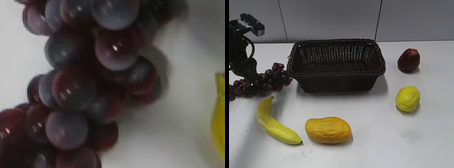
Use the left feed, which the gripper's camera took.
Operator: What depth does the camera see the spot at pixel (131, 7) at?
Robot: 15.0 centimetres
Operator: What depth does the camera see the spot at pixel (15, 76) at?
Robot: 24.0 centimetres
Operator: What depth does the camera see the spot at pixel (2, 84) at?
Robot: 24.3 centimetres
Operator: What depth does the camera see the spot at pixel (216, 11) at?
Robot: 21.5 centimetres
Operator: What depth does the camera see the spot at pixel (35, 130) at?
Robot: 18.7 centimetres
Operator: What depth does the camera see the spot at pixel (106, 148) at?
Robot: 20.3 centimetres
